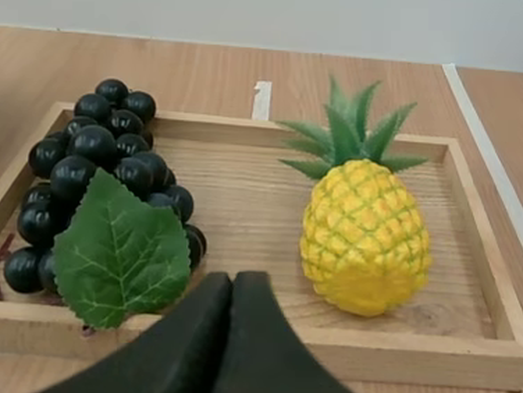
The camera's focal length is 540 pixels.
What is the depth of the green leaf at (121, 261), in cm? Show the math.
True size ≈ 5.3 cm
Edge pixels: (89, 327), (151, 202)
Size in the image = √((151 - 89)² + (327 - 202)²) = 140 px
Depth = focal length × true size / size in the image = 540 × 5.3 / 140 = 20.4 cm
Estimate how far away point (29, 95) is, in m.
0.389
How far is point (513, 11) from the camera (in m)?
0.461
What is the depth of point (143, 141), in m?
0.288
